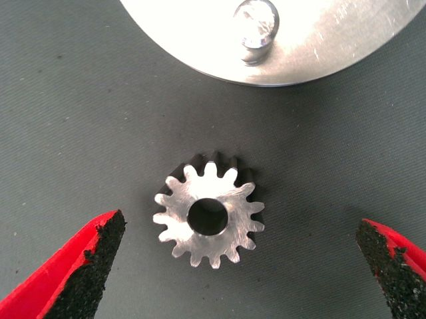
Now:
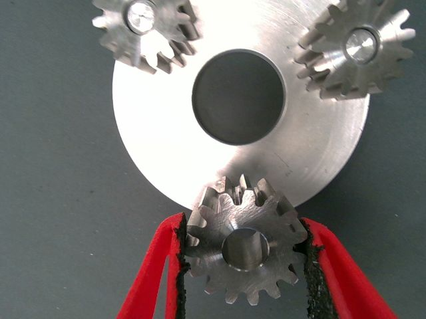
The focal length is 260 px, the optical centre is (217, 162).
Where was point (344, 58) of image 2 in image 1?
out of view
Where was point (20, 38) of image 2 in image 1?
out of view
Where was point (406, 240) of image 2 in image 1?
out of view
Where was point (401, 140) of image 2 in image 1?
out of view
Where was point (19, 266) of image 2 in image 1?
out of view
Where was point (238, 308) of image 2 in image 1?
[275, 230]
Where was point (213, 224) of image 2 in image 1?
moved
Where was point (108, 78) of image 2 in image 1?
out of view
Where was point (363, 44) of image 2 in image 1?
out of view
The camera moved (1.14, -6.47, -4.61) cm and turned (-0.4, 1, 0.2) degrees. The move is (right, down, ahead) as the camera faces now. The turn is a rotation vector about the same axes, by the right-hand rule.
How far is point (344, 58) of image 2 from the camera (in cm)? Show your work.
In image 1: out of view, so can't triangulate
Depth ≈ 10.6 cm
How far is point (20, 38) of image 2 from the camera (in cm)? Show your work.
In image 1: out of view, so can't triangulate
Depth ≈ 14.1 cm
